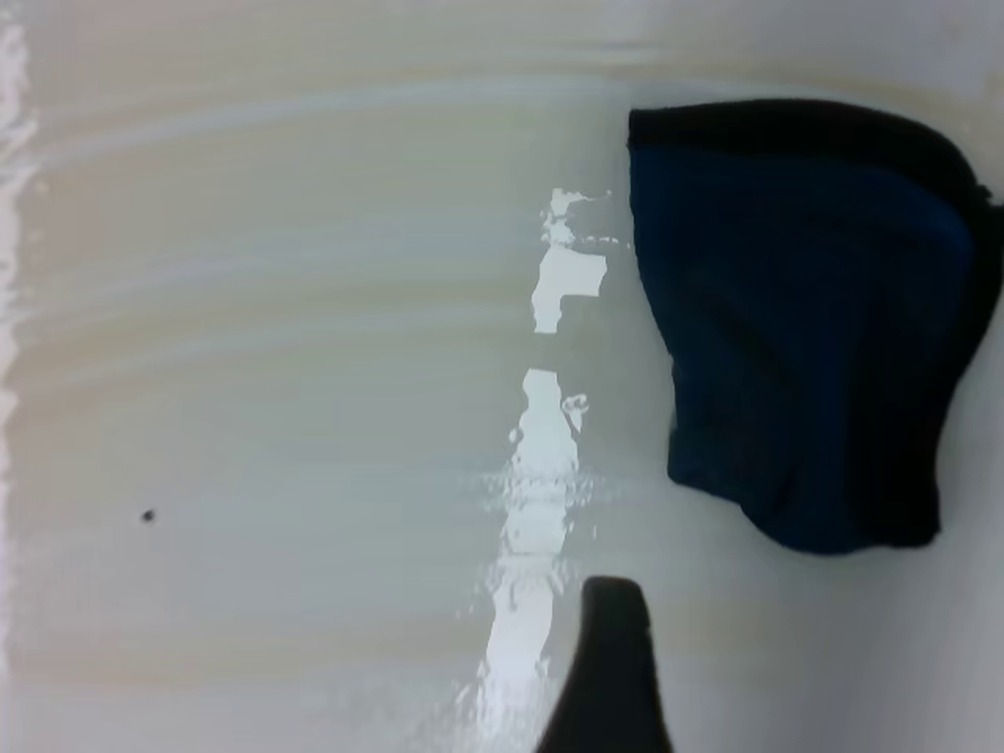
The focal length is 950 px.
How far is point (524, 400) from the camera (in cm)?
28.9
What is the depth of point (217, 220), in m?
0.283
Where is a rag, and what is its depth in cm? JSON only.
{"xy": [808, 314], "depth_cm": 27.1}
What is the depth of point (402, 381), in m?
0.290
